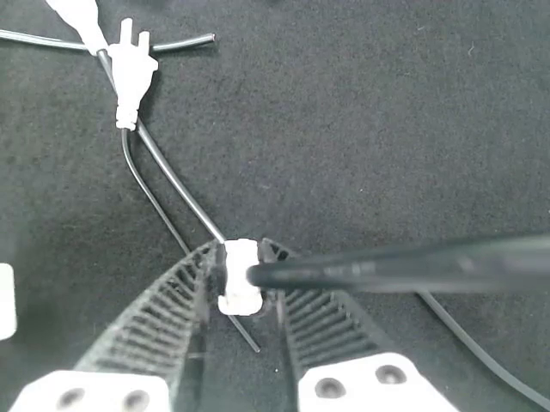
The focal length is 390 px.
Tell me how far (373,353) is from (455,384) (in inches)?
5.72

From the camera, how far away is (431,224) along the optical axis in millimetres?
207

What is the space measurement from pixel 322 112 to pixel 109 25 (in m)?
0.123

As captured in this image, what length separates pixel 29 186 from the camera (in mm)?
193

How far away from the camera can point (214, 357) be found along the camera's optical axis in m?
0.188

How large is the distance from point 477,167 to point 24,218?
0.235 meters

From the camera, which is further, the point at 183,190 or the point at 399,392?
the point at 183,190

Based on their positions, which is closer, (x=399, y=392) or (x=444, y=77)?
(x=399, y=392)

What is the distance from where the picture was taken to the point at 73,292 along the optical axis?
0.188m

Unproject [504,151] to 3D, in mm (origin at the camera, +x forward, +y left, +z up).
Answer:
(216, -129, 27)

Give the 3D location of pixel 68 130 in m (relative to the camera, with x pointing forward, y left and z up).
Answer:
(0.199, 0.102, 0.036)

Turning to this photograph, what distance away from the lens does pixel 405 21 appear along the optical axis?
8.79 inches

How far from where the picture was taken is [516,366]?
0.200 metres

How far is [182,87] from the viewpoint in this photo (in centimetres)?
20.7

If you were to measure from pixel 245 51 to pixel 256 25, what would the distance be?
0.054 ft

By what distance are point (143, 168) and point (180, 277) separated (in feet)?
0.344

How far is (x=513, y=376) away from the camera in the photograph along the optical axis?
19.9cm

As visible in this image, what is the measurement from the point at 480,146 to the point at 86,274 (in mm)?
217

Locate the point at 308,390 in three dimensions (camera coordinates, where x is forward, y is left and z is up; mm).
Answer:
(75, -7, -36)

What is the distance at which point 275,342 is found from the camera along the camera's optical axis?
0.192 m

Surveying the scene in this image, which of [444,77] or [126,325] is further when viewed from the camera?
[444,77]
